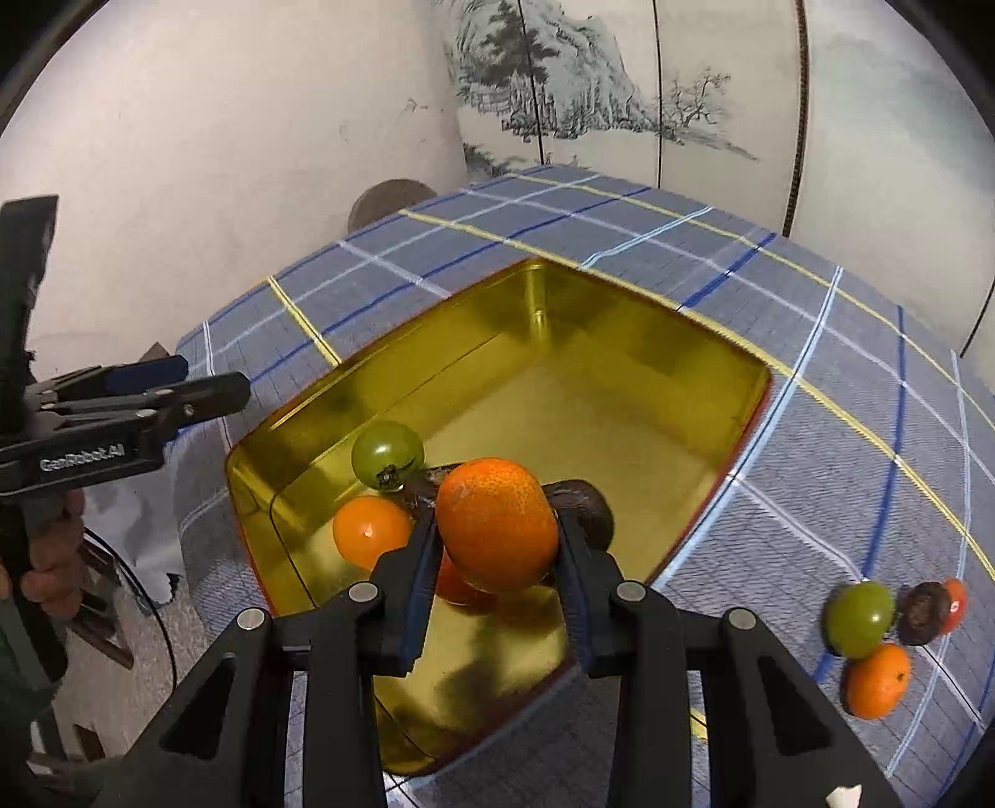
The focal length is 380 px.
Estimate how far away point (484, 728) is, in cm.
11.7
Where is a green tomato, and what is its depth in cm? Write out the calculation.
Location: (388, 452)
Edges: (359, 479), (412, 429)
Size in the image = √((412 - 359)² + (479 - 429)²) = 73 px
True size ≈ 3.6 cm
Depth = focal length × true size / size in the image = 380 × 3.6 / 73 = 18.7 cm
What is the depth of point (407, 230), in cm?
44.2
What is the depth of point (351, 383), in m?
0.203
